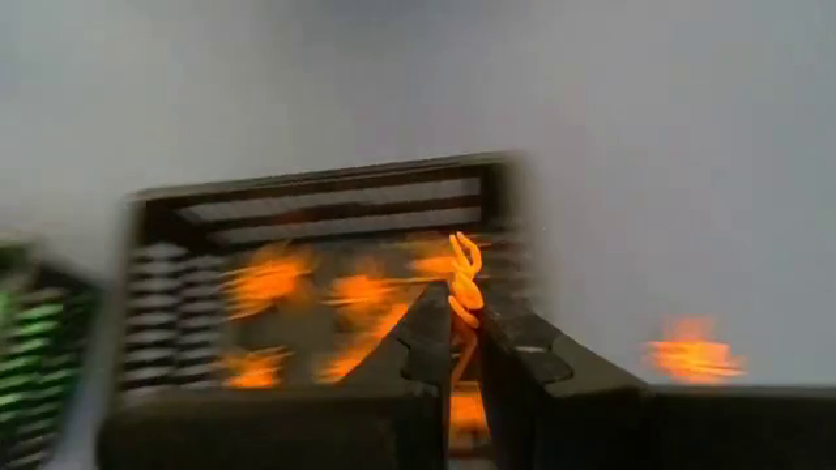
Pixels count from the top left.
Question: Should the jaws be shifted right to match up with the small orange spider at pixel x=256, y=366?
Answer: no

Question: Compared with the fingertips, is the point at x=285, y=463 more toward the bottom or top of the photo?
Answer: bottom

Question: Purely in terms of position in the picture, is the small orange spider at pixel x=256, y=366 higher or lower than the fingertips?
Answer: lower

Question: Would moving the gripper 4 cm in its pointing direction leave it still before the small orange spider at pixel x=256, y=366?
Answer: yes

